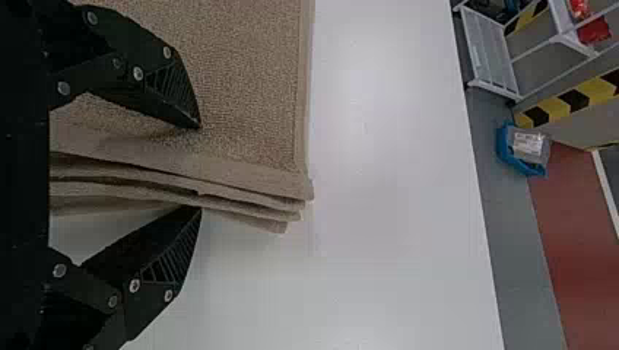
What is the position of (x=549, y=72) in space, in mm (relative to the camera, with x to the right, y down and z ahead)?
(1305, -564, 1740)

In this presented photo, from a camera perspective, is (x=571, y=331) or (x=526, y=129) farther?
(x=526, y=129)

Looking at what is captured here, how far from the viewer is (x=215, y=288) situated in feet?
0.613

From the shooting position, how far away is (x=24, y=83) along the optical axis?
0.105 meters

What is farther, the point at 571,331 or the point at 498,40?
the point at 498,40

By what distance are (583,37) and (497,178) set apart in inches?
29.35

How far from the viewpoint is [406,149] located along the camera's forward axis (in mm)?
286

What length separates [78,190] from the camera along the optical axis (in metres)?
0.162

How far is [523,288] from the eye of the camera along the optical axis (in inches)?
60.56

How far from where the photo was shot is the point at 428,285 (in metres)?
0.251

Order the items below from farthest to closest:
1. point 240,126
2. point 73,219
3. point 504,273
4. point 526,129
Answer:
point 526,129 > point 504,273 > point 240,126 > point 73,219

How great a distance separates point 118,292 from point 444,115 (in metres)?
0.307

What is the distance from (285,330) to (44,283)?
133mm

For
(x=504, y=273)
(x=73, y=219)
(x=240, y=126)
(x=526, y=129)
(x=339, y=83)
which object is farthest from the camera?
(x=526, y=129)

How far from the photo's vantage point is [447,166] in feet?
0.986

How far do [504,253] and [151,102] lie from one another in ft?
5.841

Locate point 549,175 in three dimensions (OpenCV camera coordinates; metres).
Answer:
(1.457, 0.013, 1.944)

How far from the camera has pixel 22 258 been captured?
10.1 cm

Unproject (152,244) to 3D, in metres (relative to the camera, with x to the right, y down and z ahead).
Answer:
(-0.074, 0.032, 0.145)

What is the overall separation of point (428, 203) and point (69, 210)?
25.5 cm

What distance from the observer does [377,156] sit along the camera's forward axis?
270 mm

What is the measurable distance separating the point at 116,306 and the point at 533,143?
2.012m

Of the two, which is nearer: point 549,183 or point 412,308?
point 412,308
